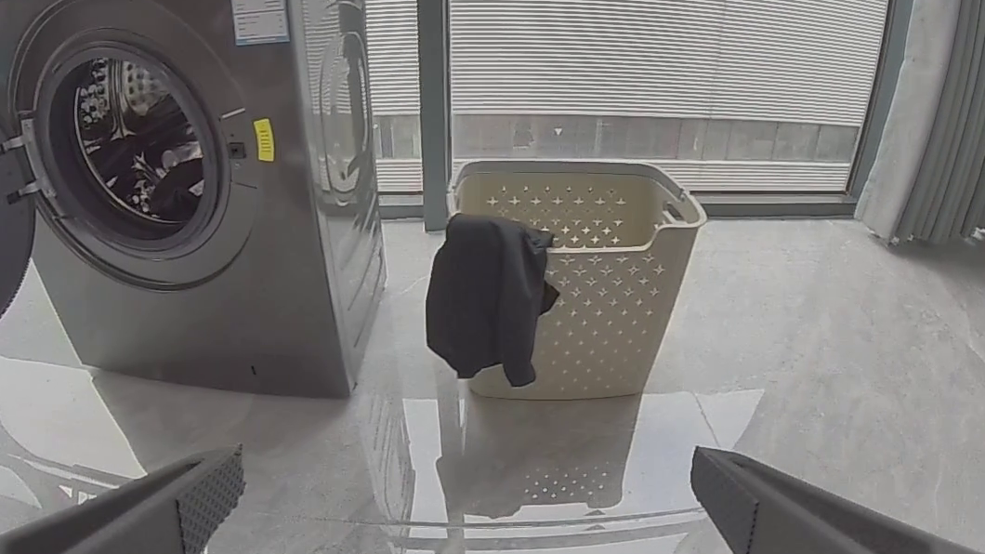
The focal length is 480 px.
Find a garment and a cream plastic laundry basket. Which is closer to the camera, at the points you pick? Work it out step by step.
Garment: pixel (487, 283), depth ~ 62.6 cm
Cream plastic laundry basket: pixel (623, 223), depth ~ 88.1 cm
Compare the depths: 62.6 < 88.1
Answer: garment
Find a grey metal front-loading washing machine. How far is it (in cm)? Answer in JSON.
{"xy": [165, 25], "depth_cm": 51.8}
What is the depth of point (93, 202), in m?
0.676
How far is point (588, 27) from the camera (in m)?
1.232
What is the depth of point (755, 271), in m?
1.126
